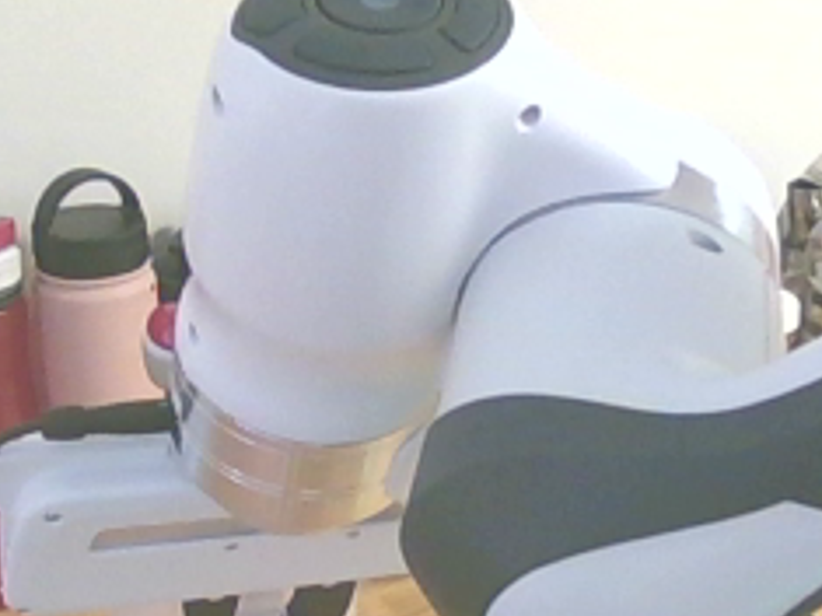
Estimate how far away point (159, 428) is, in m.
0.447
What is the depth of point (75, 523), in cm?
45.3
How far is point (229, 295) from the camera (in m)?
0.378
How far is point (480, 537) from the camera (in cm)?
32.1
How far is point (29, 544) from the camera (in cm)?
45.5
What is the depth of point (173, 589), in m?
0.498
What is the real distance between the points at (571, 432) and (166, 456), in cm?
19.3
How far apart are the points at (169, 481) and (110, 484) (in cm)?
1.9
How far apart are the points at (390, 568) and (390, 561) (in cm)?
0.5
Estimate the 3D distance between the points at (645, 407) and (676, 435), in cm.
1.3
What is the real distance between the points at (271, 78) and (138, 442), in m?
0.162
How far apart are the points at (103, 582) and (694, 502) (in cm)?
26.1
